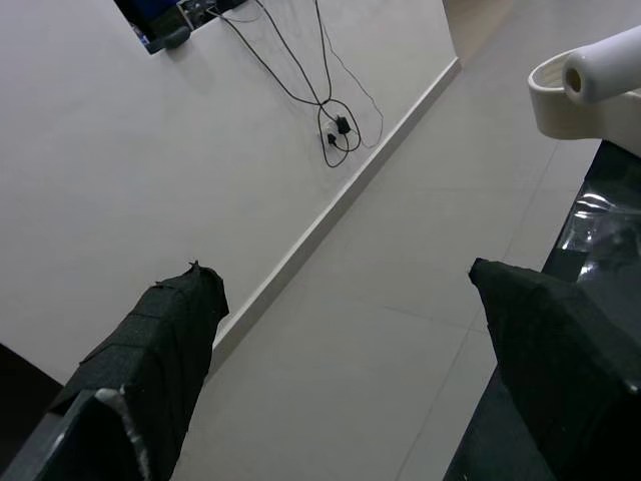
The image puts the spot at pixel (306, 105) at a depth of 1.41 meters.
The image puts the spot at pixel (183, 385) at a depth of 0.08 meters.
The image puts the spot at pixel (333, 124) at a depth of 1.51 meters.
